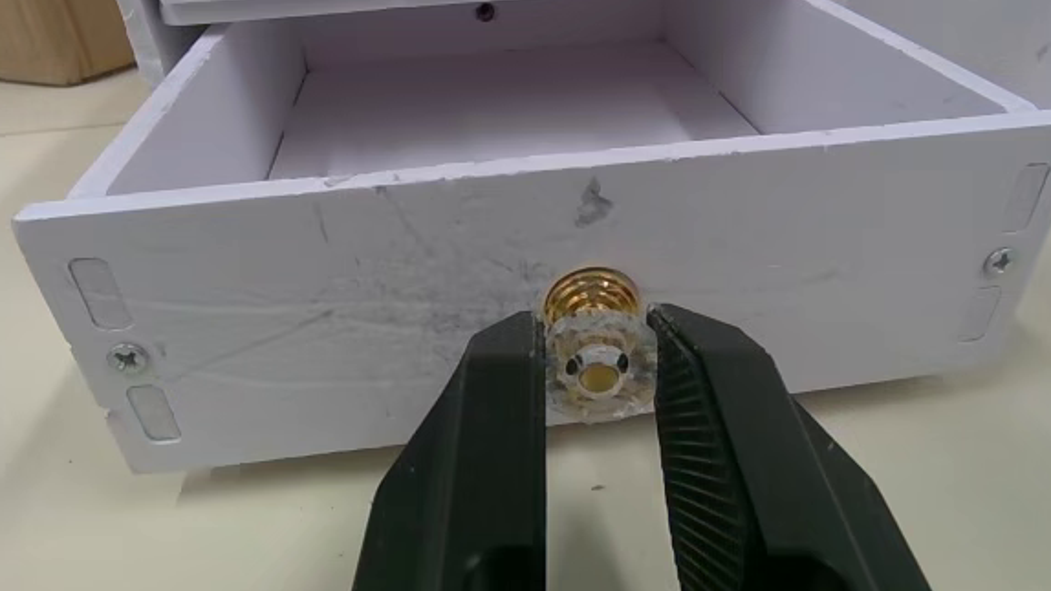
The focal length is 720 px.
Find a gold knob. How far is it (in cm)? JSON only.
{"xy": [595, 337], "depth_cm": 9.5}
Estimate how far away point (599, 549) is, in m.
0.11
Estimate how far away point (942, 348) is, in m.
0.12
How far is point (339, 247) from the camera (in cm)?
9.6
